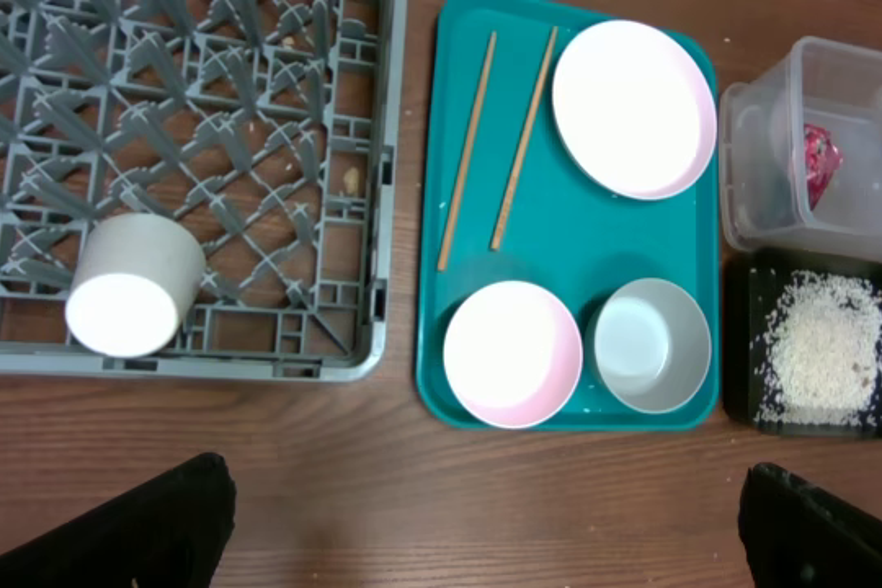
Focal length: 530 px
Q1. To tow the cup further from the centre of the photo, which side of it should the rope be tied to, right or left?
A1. left

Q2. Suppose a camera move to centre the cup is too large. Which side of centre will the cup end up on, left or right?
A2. right

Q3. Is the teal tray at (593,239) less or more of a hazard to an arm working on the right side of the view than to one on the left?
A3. more

